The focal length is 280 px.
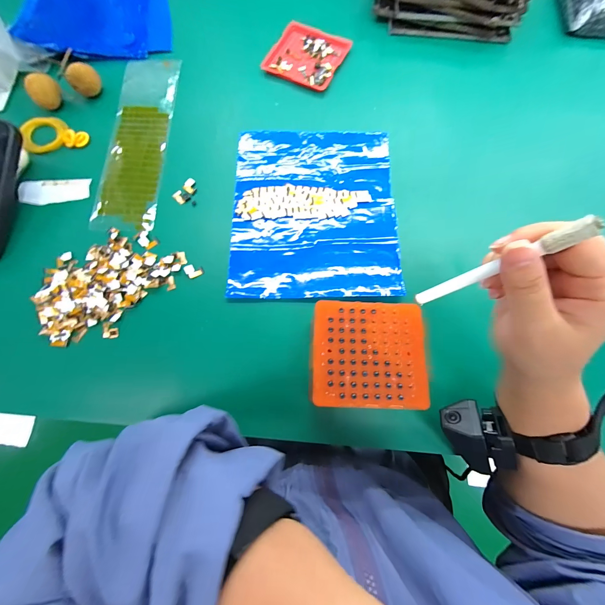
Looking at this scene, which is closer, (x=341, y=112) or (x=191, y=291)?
(x=191, y=291)

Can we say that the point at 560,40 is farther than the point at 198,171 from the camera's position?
Yes

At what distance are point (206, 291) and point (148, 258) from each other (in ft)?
0.263

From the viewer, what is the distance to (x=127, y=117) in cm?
36.4

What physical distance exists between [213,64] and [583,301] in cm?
51.6

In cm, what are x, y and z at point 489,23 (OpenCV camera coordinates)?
(26.1, -38.9, 38.6)

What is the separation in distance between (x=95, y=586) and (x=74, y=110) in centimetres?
51.5

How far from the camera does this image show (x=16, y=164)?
0.316 meters

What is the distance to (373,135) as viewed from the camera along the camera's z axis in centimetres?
36.4

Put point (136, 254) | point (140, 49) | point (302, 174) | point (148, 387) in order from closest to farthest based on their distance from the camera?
point (148, 387)
point (136, 254)
point (302, 174)
point (140, 49)

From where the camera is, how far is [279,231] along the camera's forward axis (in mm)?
328

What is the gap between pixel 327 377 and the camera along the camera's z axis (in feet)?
0.710

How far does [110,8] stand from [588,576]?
0.851 meters

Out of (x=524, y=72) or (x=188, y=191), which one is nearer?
(x=188, y=191)

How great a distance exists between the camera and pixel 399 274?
12.40 inches

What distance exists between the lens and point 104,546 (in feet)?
0.434

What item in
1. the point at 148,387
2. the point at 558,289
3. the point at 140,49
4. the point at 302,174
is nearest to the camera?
the point at 558,289

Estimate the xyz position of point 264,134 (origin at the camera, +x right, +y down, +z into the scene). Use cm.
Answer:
(-5.0, -21.8, 36.1)

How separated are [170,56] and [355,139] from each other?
0.298 m

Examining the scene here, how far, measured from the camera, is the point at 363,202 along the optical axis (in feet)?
1.104

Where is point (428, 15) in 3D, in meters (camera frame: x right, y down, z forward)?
(0.179, -0.410, 0.395)

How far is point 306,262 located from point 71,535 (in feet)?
0.885

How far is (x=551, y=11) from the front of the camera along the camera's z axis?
16.87 inches
